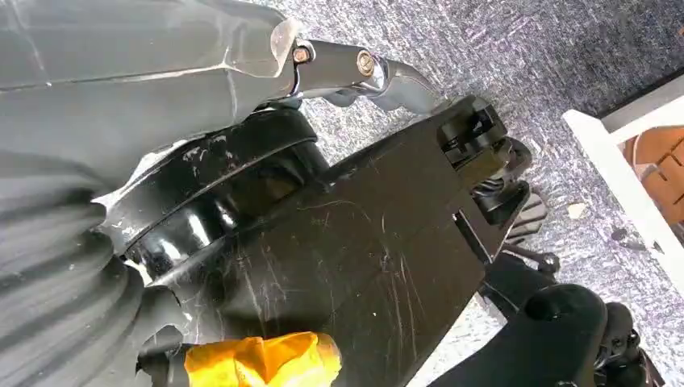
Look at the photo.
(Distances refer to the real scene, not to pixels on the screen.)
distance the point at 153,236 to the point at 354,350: 9.5 cm.
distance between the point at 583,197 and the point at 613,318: 29.2 cm.
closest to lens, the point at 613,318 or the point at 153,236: The point at 153,236.
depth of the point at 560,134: 46.3 cm.
